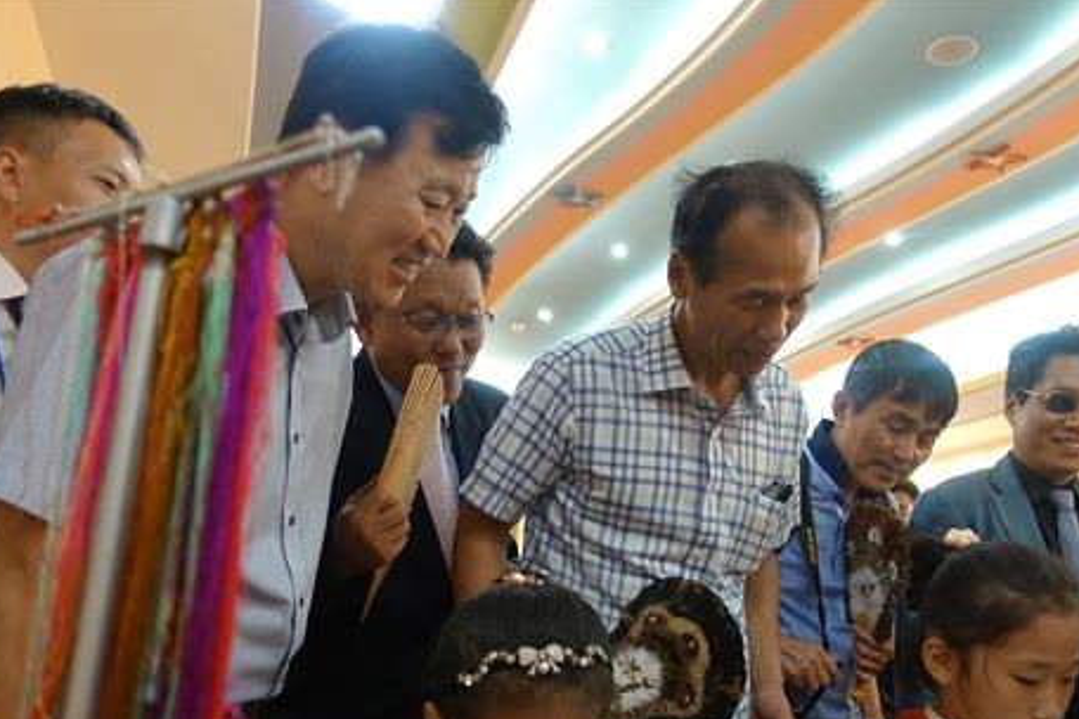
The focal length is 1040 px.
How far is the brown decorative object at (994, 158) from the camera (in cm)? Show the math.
Edges: (967, 168), (1024, 152)
True size ≈ 30.1 cm
Size in the image = √((1024 − 967)² + (168 − 152)²) = 59 px
Depth = focal length × true size / size in the image = 1040 × 30.1 / 59 = 530.6 cm
